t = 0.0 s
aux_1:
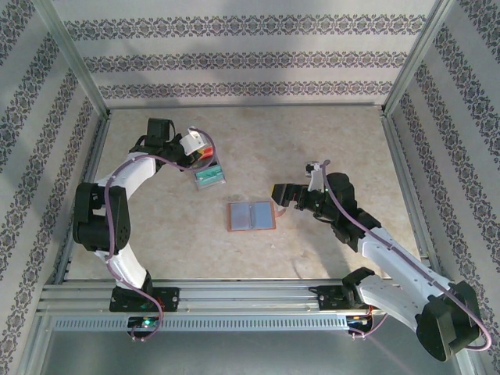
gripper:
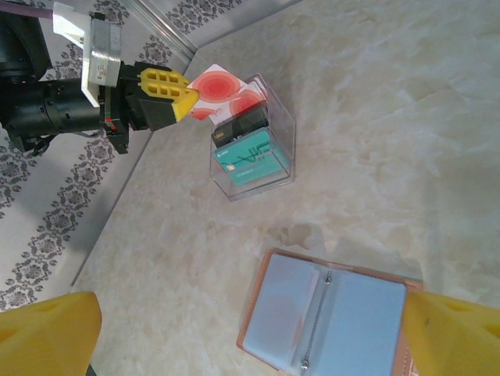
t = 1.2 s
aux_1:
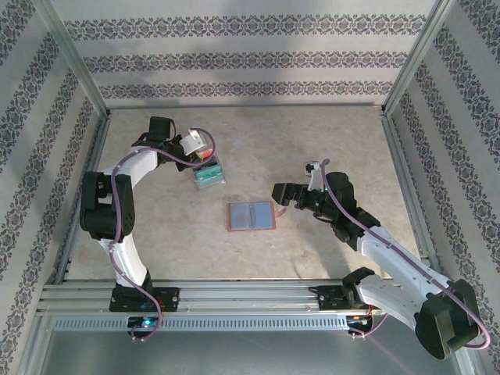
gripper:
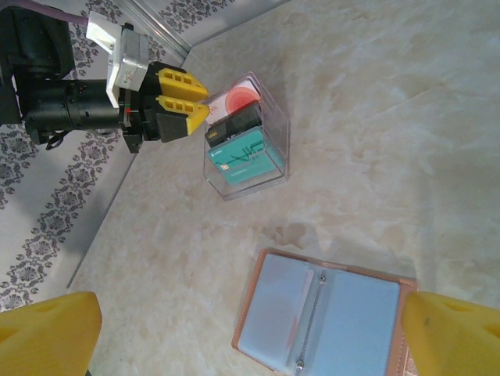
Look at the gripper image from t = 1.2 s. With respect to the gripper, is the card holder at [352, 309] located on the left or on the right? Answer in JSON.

{"estimate": "right"}

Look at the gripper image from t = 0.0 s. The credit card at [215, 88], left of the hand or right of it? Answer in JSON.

{"estimate": "left"}

